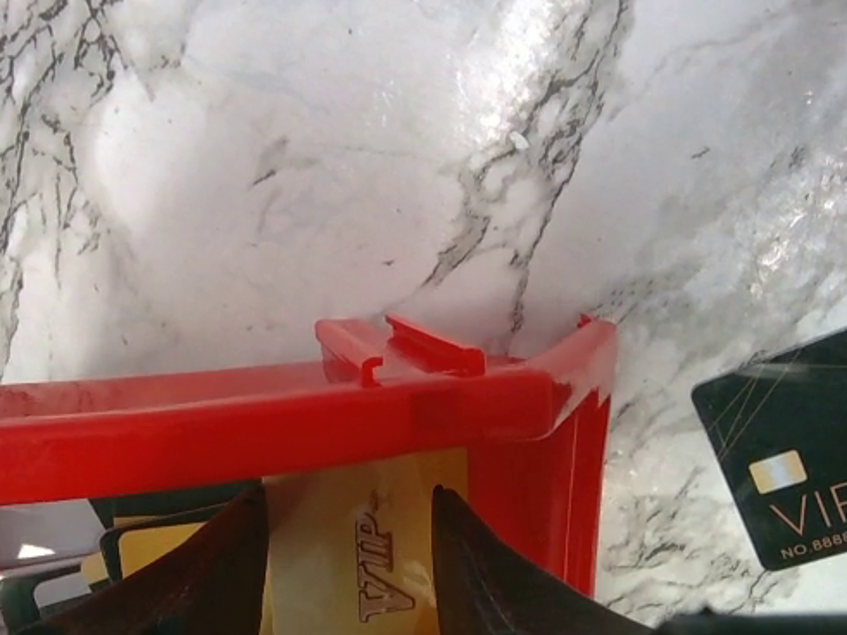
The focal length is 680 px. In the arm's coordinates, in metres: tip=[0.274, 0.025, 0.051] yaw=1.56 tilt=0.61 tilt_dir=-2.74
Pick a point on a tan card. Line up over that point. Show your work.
Tan card: at (351, 565)
Spot straight below the gripper: (357, 504)
Error right in the image ≈ -0.001 m
Error up in the image ≈ -0.014 m
Image right, in the arm's axes = (cos(yaw), sin(yaw)) = (cos(1.56), sin(1.56)) = (0.011, 1.000)
Image up, in the arm's axes = (-sin(yaw), cos(yaw)) = (-1.000, 0.011)
Move = error right * image right + error up * image up = -0.001 * (0.011, 1.000) + (-0.014) * (-1.000, 0.011) = (0.014, -0.001) m
New position = tip + move = (0.274, 0.025) + (0.014, -0.001) = (0.288, 0.024) m
Distance to move = sqrt(0.014^2 + (-0.001)^2) = 0.014 m
Lined up before the move (within 0.02 m)? 0.014 < 0.02, so yes
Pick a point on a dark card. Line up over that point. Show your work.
Dark card: at (818, 427)
Spot straight below the gripper: (357, 504)
Error right in the image ≈ 0.101 m
Error up in the image ≈ 0.013 m
Image right, in the arm's axes = (cos(yaw), sin(yaw)) = (cos(1.56), sin(1.56)) = (0.011, 1.000)
Image up, in the arm's axes = (-sin(yaw), cos(yaw)) = (-1.000, 0.011)
Move = error right * image right + error up * image up = 0.101 * (0.011, 1.000) + 0.013 * (-1.000, 0.011) = (-0.012, 0.101) m
New position = tip + move = (0.274, 0.025) + (-0.012, 0.101) = (0.262, 0.126) m
Distance to move = sqrt((-0.012)^2 + 0.101^2) = 0.102 m
Lined up before the move (within 0.02 m)? 0.102 >= 0.02, so no
